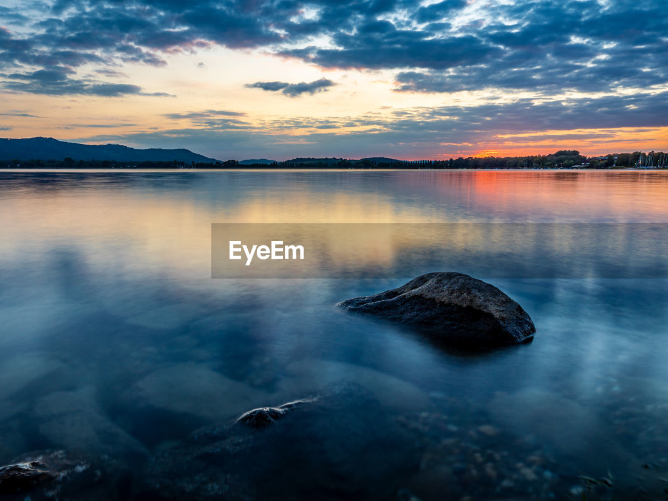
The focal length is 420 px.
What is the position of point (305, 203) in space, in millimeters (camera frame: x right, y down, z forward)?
(-1986, -3325, 29630)

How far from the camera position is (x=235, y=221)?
777 inches

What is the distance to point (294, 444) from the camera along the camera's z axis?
412cm

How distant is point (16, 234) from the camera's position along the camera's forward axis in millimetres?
15418

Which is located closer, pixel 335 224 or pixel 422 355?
pixel 422 355

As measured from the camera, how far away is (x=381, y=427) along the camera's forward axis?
4430mm

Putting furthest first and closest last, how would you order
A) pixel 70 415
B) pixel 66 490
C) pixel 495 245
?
1. pixel 495 245
2. pixel 70 415
3. pixel 66 490

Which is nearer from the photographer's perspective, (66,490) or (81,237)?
(66,490)

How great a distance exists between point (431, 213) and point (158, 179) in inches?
2255

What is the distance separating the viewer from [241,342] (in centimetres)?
649

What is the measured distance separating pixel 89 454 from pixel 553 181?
275ft

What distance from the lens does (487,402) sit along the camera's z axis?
4901 mm

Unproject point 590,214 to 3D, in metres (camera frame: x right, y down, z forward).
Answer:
(14.39, -2.01, 23.93)

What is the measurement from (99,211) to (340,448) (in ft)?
76.2

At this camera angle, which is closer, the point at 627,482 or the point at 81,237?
the point at 627,482

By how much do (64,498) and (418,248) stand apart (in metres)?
11.5

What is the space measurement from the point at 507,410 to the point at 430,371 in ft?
3.66

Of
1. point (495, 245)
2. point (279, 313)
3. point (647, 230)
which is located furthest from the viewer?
point (647, 230)

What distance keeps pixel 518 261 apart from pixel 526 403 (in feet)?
26.0

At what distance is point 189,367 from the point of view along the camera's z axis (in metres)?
5.70

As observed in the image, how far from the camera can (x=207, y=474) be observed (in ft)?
12.3

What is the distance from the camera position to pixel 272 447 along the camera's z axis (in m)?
4.07

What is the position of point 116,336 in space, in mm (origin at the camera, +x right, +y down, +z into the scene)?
(-3480, 1368, 6704)
